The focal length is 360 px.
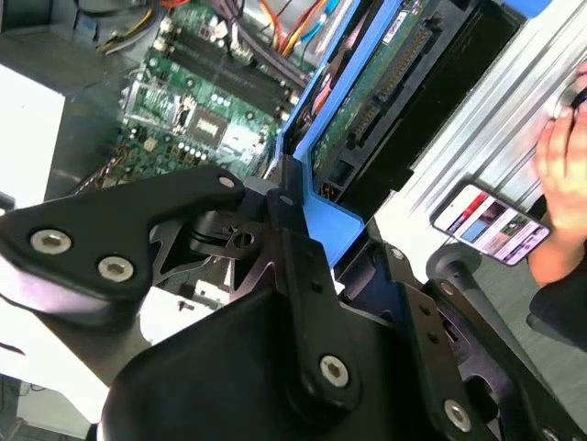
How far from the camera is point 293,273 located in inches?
3.24

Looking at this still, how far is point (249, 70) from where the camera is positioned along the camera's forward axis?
1.287ft

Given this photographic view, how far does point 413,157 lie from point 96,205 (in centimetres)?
9.6

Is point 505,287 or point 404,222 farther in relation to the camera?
point 505,287

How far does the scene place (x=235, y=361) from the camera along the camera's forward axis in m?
0.065

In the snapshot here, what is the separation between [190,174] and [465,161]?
44.5 centimetres

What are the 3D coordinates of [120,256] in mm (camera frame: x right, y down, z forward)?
(-33, 7, 70)

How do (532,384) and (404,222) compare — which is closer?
(532,384)

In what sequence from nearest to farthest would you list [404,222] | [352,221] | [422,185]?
1. [352,221]
2. [422,185]
3. [404,222]

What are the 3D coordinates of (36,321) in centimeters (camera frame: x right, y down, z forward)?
(-4.5, 1.8, 6.3)

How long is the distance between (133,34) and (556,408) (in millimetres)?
432

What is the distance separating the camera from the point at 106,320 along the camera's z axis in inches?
2.57

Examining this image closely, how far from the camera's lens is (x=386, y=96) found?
118 millimetres

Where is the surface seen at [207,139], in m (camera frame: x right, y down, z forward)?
(-0.102, -0.095, 0.438)

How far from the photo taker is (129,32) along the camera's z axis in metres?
0.373

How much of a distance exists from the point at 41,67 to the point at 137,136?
0.483 feet

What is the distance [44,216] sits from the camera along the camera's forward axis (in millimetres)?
69

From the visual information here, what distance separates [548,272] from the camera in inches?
24.62

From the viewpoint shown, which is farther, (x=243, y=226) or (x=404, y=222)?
(x=404, y=222)

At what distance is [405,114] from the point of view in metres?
0.117

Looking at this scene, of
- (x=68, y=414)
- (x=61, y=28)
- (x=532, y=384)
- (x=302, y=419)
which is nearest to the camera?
(x=302, y=419)

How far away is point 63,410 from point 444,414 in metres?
2.686

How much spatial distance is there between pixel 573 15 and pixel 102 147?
530 millimetres
